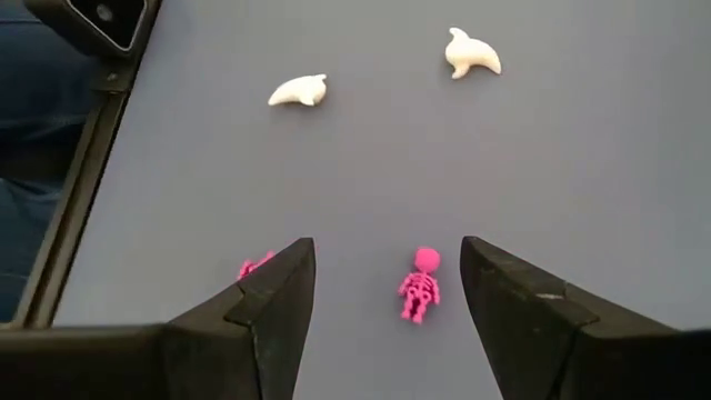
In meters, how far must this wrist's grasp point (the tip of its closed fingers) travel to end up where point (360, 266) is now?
0.075

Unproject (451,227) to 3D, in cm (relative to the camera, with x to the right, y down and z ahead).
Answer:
(4.9, 1.4, 18.3)

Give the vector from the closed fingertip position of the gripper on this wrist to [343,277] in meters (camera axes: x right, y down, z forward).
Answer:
(-0.016, 0.020, 0.073)

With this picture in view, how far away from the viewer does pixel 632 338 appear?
1.96 inches

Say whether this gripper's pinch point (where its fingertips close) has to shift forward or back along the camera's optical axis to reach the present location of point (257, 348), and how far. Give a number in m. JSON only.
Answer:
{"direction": "back", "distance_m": 0.049}

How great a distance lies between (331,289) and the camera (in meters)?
0.181

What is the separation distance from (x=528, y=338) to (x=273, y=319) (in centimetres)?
5.1

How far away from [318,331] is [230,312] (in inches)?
4.73

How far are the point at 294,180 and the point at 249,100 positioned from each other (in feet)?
0.192

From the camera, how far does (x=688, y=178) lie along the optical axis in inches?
7.03

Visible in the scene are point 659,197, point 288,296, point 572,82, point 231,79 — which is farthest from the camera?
point 231,79

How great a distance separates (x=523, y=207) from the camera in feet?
0.599

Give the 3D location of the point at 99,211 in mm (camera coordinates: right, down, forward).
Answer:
(-145, 7, 204)

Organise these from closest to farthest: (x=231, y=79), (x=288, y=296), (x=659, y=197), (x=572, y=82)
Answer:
(x=288, y=296), (x=659, y=197), (x=572, y=82), (x=231, y=79)

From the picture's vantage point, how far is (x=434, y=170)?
19.2 cm

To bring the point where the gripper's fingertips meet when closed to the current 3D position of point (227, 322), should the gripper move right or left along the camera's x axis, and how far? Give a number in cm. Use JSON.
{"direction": "left", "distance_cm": 3.2}

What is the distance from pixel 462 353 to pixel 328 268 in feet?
0.246

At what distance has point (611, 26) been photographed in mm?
205

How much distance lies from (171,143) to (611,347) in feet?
0.725

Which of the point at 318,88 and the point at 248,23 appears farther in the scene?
the point at 248,23

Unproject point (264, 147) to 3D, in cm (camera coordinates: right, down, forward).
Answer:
(-5.1, -3.0, 20.5)

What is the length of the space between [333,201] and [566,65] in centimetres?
15.0

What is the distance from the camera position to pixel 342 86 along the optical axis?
0.210m

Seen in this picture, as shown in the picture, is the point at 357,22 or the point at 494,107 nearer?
the point at 494,107

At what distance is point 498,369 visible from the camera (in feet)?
0.286

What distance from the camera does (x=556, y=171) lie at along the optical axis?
0.609 ft

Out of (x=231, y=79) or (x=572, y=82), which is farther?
(x=231, y=79)
